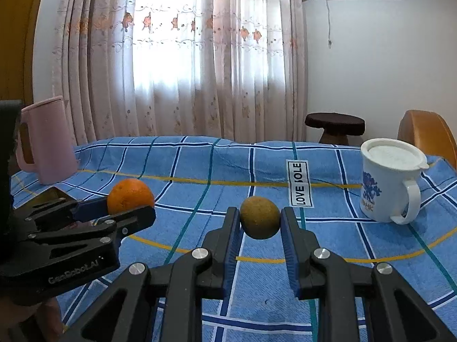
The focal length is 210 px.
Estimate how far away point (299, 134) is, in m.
2.442
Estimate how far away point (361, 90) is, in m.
2.055
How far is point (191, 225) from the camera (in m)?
0.261
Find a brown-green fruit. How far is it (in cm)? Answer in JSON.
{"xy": [260, 216], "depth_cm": 12.3}
